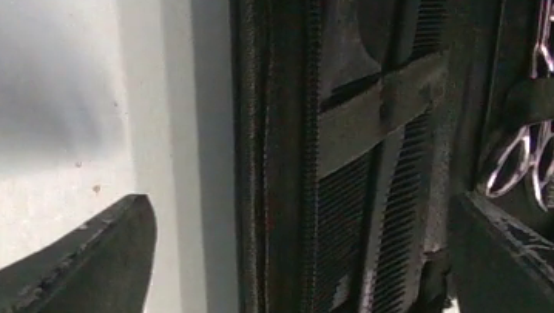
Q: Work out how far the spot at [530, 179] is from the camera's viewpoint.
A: Approximately 27.1cm.
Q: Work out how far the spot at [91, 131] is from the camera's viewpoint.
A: Approximately 15.4cm.
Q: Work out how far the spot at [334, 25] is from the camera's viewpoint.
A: Approximately 16.1cm.
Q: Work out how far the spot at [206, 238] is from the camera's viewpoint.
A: Approximately 18.7cm.
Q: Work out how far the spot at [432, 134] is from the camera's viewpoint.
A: Approximately 21.4cm.
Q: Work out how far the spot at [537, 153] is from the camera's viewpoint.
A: Approximately 26.6cm.
